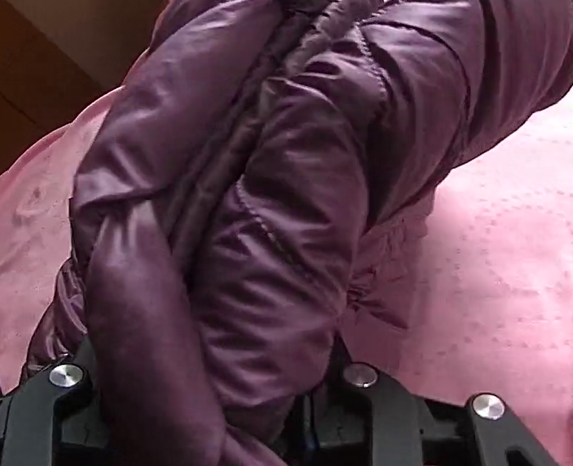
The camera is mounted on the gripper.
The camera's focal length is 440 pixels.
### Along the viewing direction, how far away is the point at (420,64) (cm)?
~8.9 centimetres.

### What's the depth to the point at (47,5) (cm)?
~131.8 centimetres.

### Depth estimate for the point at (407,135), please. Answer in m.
~0.090 metres.

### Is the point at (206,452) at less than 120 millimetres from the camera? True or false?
True.

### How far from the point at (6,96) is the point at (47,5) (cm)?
~40.3 centimetres.

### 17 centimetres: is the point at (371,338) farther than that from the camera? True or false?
True.

